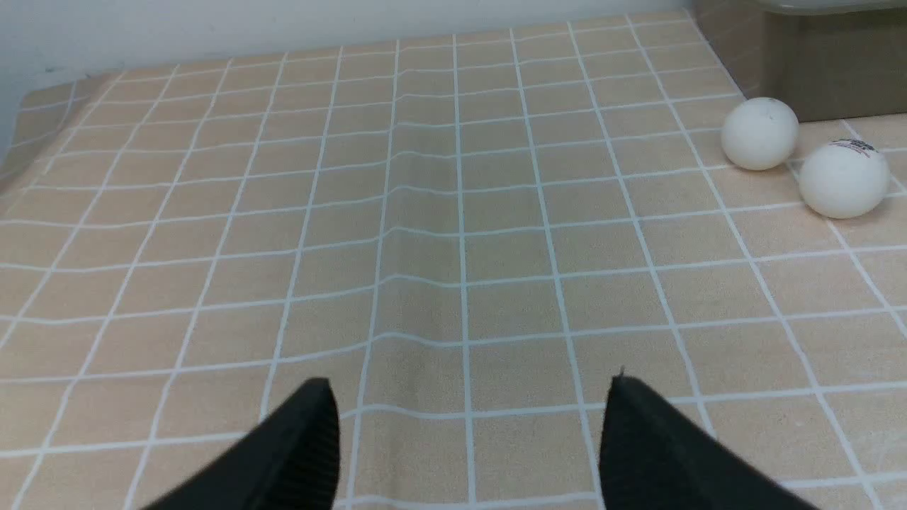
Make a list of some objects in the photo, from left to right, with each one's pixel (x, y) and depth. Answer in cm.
- white ball: [759, 134]; 35.4 cm
- brown box: [826, 59]; 36.1 cm
- white ball: [846, 178]; 31.9 cm

